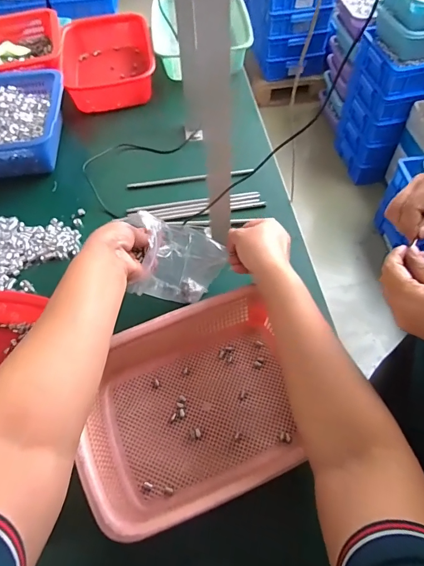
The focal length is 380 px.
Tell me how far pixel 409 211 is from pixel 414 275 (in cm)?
7.4

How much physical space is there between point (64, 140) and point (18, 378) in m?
0.656

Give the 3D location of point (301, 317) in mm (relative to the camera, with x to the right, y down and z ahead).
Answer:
(91, 35, 385)

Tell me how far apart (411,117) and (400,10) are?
1.182 ft

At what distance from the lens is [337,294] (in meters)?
1.476

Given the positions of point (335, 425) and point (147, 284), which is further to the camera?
point (147, 284)

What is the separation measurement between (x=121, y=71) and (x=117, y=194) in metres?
0.406

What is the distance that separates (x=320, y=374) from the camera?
0.353m

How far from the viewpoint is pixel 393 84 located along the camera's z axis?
4.607ft

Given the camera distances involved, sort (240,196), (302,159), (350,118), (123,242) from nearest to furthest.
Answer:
1. (123,242)
2. (240,196)
3. (350,118)
4. (302,159)

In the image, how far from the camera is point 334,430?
12.65 inches

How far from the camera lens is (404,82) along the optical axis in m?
1.399

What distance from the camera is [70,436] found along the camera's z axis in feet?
1.009

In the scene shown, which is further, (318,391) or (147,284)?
(147,284)

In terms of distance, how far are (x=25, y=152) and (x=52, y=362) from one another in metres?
0.522

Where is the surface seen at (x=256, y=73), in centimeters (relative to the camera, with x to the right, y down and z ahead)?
(24.4, -113.9, 205.5)

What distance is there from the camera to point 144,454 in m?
0.464

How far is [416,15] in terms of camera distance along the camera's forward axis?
4.147ft

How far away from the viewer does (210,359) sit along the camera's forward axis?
0.525m

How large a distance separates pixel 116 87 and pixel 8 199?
0.335 meters

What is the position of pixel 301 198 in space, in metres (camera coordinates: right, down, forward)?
(0.540, -0.509, 2.282)

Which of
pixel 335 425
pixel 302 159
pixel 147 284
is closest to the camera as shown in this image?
pixel 335 425

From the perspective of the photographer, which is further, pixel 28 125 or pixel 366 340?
pixel 366 340
